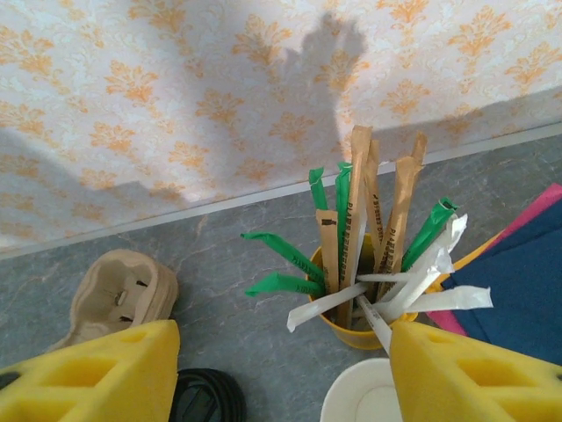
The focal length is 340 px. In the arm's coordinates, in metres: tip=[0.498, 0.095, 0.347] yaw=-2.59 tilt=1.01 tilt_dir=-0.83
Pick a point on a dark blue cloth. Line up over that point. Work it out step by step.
Dark blue cloth: at (522, 267)
Spot straight below the gripper: (354, 380)
Error right in the picture ≈ 0.156 m
Error up in the picture ≈ 0.098 m
Picture right, in the arm's axes = (cos(yaw), sin(yaw)) = (cos(-2.59), sin(-2.59)) = (-0.852, -0.524)
Picture up, in the arm's axes = (-sin(yaw), cos(yaw)) = (0.524, -0.852)
Move = error right * picture right + error up * picture up = 0.156 * (-0.852, -0.524) + 0.098 * (0.524, -0.852) = (-0.082, -0.165) m
New position = tip + move = (0.498, 0.095) + (-0.082, -0.165) = (0.416, -0.070) m
Length of the move = sqrt((-0.082)^2 + (-0.165)^2) = 0.184 m
Lined up before moving (within 0.02 m)? 0.184 >= 0.02, so no
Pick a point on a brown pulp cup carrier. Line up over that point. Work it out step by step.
Brown pulp cup carrier: at (127, 290)
Spot straight below the gripper: (354, 380)
Error right in the picture ≈ -0.296 m
Error up in the picture ≈ 0.118 m
Picture right, in the arm's axes = (cos(yaw), sin(yaw)) = (cos(-2.59), sin(-2.59)) = (-0.852, -0.524)
Picture up, in the arm's axes = (-sin(yaw), cos(yaw)) = (0.524, -0.852)
Move = error right * picture right + error up * picture up = -0.296 * (-0.852, -0.524) + 0.118 * (0.524, -0.852) = (0.314, 0.055) m
New position = tip + move = (0.498, 0.095) + (0.314, 0.055) = (0.812, 0.150) m
Length of the move = sqrt(0.314^2 + 0.055^2) = 0.319 m
Lined up before moving (within 0.02 m)? 0.319 >= 0.02, so no
